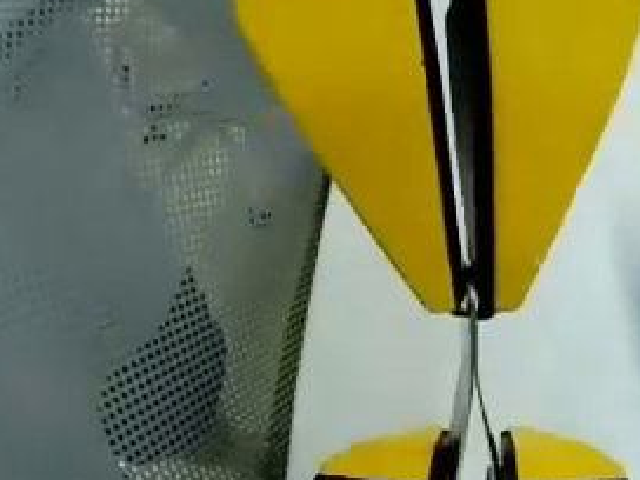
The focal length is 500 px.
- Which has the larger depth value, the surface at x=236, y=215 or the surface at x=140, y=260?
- The surface at x=236, y=215
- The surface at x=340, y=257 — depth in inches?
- 8.4 in
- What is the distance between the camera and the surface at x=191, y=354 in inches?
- 8.0 in
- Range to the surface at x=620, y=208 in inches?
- 8.1 in
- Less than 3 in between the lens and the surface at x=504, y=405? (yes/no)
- No
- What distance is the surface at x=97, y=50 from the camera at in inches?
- 6.9 in
